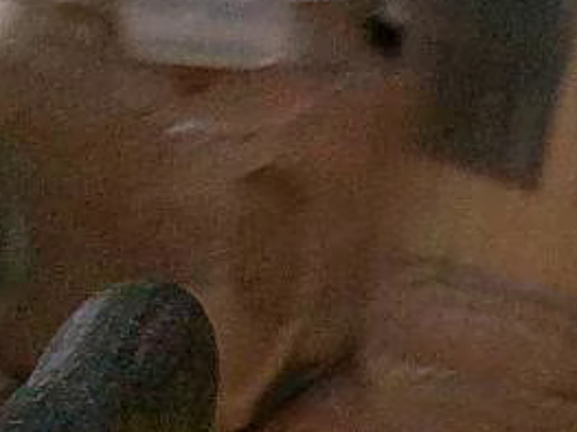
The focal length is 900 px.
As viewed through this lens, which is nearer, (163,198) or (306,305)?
(163,198)

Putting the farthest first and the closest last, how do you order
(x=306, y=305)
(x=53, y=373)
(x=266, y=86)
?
1. (x=306, y=305)
2. (x=266, y=86)
3. (x=53, y=373)

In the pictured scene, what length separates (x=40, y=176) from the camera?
0.244m

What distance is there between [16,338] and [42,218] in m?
0.046

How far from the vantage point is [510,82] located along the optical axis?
24.4cm

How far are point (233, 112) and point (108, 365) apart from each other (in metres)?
0.147

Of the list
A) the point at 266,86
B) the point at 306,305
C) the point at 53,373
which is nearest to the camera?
the point at 53,373

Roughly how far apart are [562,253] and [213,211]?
108 millimetres

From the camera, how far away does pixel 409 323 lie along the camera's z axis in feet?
0.912

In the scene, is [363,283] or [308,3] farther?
[363,283]

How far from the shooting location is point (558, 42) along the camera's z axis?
9.32 inches

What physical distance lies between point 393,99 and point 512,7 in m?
0.042

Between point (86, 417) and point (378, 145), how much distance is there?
0.191 metres

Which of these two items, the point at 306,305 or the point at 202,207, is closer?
the point at 202,207

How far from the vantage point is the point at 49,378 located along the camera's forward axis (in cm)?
8.0

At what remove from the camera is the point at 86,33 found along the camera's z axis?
226 mm

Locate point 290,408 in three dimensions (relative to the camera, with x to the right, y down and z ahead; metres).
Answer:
(0.001, 0.063, 0.290)

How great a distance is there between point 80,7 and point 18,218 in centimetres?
6.2

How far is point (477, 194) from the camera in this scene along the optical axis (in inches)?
10.18

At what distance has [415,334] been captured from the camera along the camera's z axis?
0.278m

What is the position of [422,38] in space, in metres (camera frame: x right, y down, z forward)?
(0.037, -0.049, 0.247)

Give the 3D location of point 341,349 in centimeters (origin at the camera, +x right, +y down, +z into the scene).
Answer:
(1.7, 4.3, 28.4)

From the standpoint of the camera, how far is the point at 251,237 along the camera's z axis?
0.236 metres
